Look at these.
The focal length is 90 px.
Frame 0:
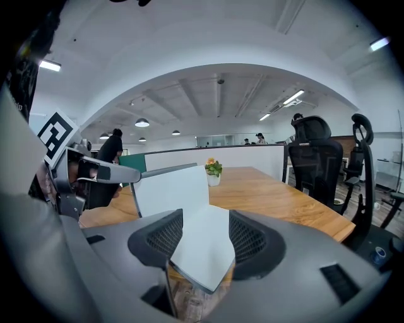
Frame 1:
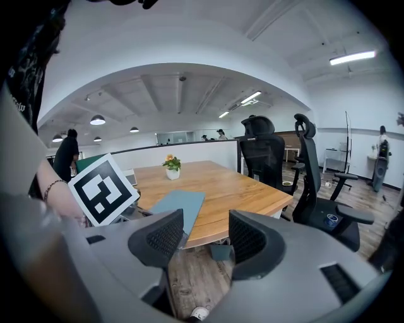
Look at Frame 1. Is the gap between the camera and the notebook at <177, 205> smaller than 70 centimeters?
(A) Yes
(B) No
(A)
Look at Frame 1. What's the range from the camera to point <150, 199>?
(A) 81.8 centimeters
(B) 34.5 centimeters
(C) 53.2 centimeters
(B)
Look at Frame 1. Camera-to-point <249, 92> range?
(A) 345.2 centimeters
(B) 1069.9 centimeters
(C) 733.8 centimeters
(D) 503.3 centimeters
(A)
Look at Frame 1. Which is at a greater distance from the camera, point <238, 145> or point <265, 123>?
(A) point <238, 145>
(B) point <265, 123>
(A)
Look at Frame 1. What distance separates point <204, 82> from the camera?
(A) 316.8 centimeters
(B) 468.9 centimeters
(A)
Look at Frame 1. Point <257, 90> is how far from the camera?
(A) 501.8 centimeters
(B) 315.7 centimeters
(B)
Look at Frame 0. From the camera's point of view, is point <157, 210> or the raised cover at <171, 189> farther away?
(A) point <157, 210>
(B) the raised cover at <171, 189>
(B)
